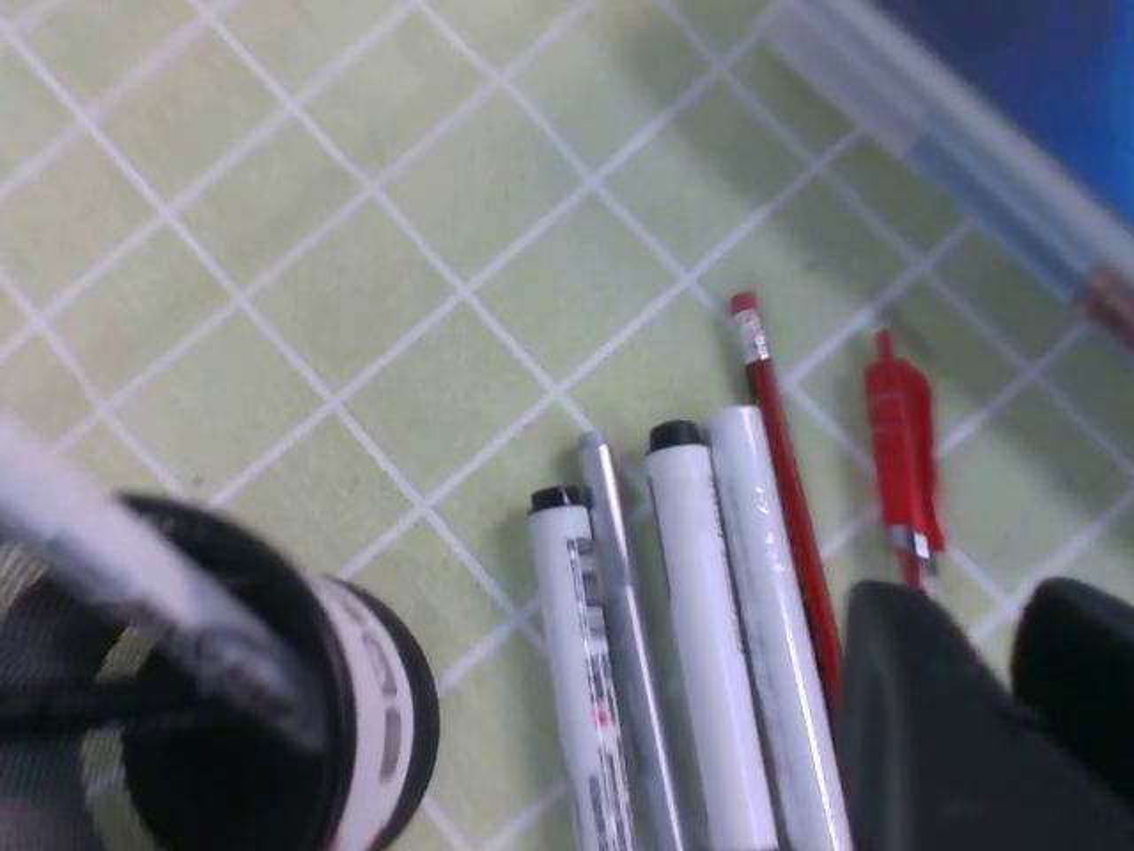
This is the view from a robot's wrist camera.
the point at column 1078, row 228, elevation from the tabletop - 36 millimeters
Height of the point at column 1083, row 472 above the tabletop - 0 millimeters
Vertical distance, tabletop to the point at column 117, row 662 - 70 millimeters
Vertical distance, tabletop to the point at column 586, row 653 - 16 millimeters
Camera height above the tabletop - 281 millimeters
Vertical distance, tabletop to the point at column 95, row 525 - 115 millimeters
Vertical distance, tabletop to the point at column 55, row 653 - 79 millimeters
